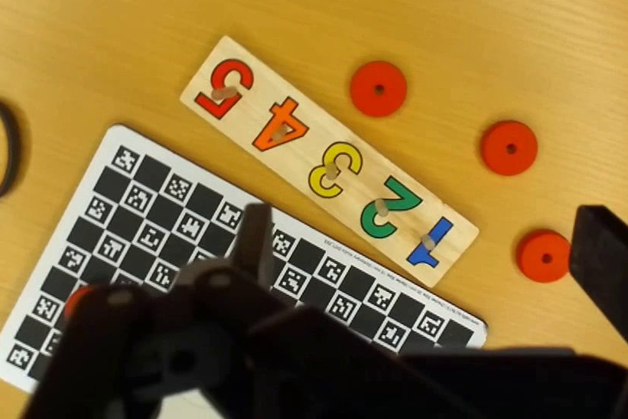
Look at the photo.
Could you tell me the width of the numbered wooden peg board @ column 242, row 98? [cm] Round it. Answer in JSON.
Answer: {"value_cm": 5}
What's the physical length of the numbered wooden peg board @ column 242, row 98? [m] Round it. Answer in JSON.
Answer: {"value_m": 0.22}
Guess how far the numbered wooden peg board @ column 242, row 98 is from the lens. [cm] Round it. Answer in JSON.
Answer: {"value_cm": 37}
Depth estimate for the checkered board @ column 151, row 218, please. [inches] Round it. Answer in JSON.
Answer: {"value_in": 15}
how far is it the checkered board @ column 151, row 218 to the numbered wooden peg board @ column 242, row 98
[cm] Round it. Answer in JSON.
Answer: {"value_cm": 10}
